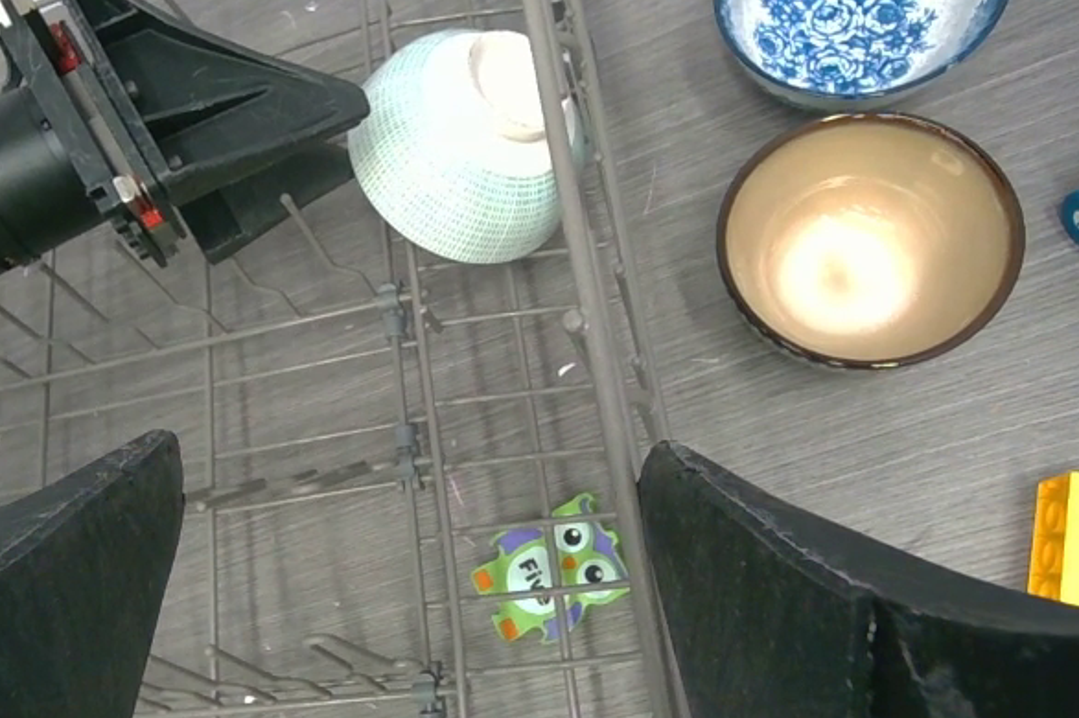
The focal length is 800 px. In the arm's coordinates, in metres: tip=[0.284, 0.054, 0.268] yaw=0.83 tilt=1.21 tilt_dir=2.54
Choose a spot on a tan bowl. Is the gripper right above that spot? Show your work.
Tan bowl: at (871, 227)
Where the gripper would land: (586, 550)
Error right in the picture ≈ 0.137 m
Error up in the picture ≈ 0.139 m
Picture right, in the arm's axes = (cos(yaw), sin(yaw)) = (cos(0.83), sin(0.83)) = (0.675, 0.738)
Picture up, in the arm's axes = (-sin(yaw), cos(yaw)) = (-0.738, 0.675)
Move = error right · picture right + error up · picture up = 0.137 · (0.675, 0.738) + 0.139 · (-0.738, 0.675) = (-0.010, 0.195) m
Goal = tip + move = (0.284, 0.054) + (-0.010, 0.195) = (0.274, 0.249) m
Length of the move = √((-0.010)² + 0.195²) = 0.195 m
Lined up (within 0.02 m)? 0.195 ≥ 0.02, so no
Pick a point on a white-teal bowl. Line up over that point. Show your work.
White-teal bowl: at (448, 148)
Where the gripper would land: (586, 550)
Error right in the picture ≈ -0.032 m
Error up in the picture ≈ 0.154 m
Picture right, in the arm's axes = (cos(yaw), sin(yaw)) = (cos(0.83), sin(0.83)) = (0.675, 0.738)
Picture up, in the arm's axes = (-sin(yaw), cos(yaw)) = (-0.738, 0.675)
Move = error right · picture right + error up · picture up = -0.032 · (0.675, 0.738) + 0.154 · (-0.738, 0.675) = (-0.135, 0.080) m
Goal = tip + move = (0.284, 0.054) + (-0.135, 0.080) = (0.149, 0.134) m
Length of the move = √((-0.135)² + 0.080²) = 0.157 m
Already lined up (within 0.02 m)? 0.157 ≥ 0.02, so no
